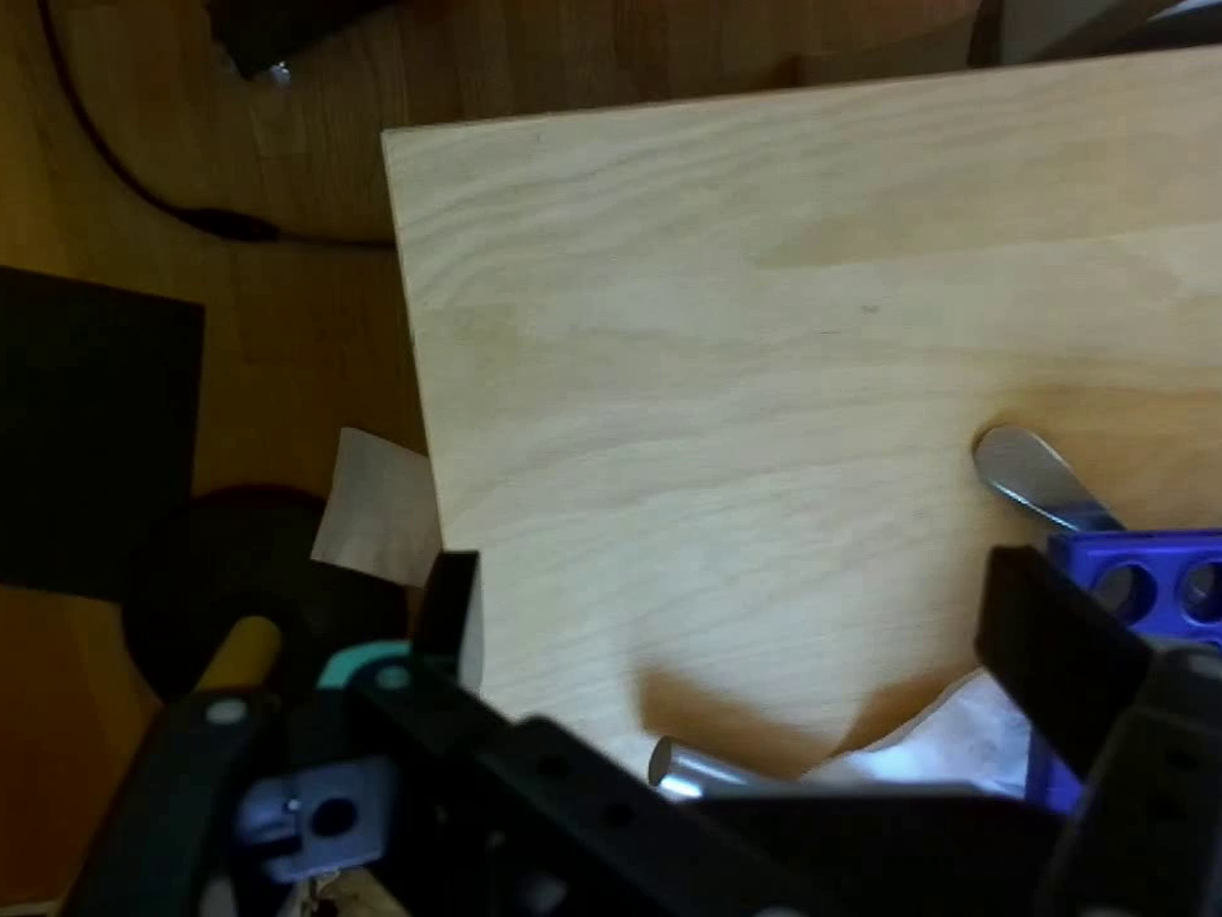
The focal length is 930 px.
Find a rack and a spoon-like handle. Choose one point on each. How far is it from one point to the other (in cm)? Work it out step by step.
Rack: pixel (1167, 548), depth ≈ 35.3 cm
Spoon-like handle: pixel (1034, 475), depth ≈ 37.3 cm
Gap across the image ≈ 4.9 cm
Depth gap = 37.3 − 35.3 = 2.0 cm
Distance = √(gap across the image² + depth gap²) = √(4.9² + 2.0²) = 5.3 cm
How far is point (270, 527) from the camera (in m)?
1.14
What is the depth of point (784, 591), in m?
0.39
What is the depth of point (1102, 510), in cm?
37.7
